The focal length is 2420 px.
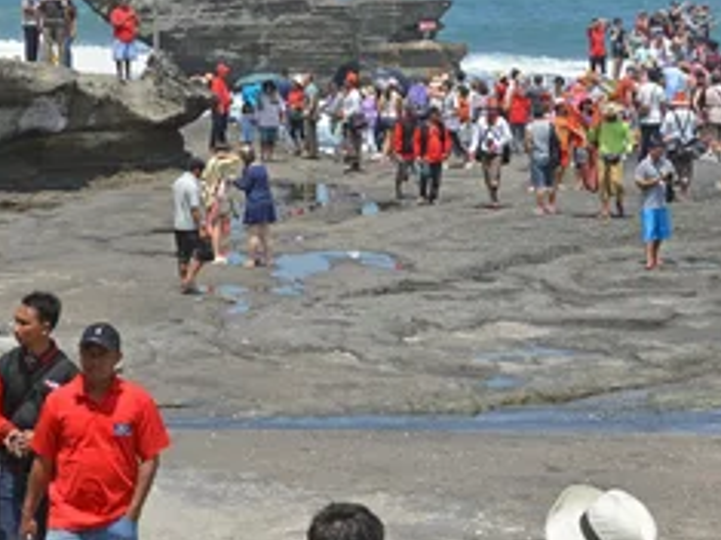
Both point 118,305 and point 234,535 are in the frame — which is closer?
point 234,535

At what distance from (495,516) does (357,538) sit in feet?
30.3

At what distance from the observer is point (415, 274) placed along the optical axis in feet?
87.1

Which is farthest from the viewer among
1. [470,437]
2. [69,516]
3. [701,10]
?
[701,10]

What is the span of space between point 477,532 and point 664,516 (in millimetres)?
1602

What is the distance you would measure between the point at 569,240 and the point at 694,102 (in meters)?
13.3

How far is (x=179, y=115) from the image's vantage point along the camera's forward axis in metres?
36.5

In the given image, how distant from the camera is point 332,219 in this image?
33.1 meters

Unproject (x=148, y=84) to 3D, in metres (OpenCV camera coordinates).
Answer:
(-3.22, -2.82, 36.65)

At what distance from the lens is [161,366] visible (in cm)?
2112

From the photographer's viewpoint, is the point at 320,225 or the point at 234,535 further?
the point at 320,225

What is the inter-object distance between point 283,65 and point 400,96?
84.7ft

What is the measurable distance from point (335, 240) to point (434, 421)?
1047cm

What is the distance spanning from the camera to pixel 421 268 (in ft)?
88.9

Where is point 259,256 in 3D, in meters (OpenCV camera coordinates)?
(-1.16, -0.16, 27.67)

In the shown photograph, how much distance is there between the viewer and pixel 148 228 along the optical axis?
3023 cm

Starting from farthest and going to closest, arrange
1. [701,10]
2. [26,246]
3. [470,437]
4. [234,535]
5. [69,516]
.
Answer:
[701,10] > [26,246] > [470,437] > [234,535] > [69,516]

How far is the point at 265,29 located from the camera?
66.5 metres

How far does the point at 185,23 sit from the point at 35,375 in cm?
5673

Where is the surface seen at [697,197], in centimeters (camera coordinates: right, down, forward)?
(486, -104, 3499)

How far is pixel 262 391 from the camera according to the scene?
20.3 metres

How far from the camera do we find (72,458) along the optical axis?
30.5 feet

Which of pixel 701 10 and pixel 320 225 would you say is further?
pixel 701 10
